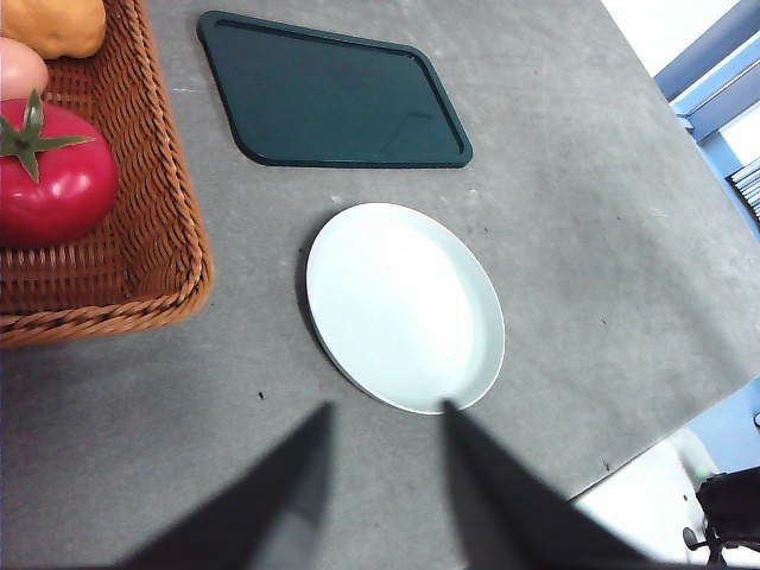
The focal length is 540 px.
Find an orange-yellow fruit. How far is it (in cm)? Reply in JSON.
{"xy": [54, 21], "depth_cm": 34.2}
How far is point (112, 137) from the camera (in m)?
0.36
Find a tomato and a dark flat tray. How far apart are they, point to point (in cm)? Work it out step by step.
Tomato: at (54, 178), depth ~ 27.5 cm
Dark flat tray: at (334, 96), depth ~ 52.5 cm
Gap in the image plane ~ 17.4 cm
Depth gap = 52.5 - 27.5 = 25.0 cm
Total distance = sqrt(gap in the image plane**2 + depth gap**2) = sqrt(17.4**2 + 25.0**2) = 30.5 cm
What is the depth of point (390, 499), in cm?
36.6
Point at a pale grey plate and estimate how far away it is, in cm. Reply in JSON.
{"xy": [404, 303], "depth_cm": 44.7}
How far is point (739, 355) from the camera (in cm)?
71.0
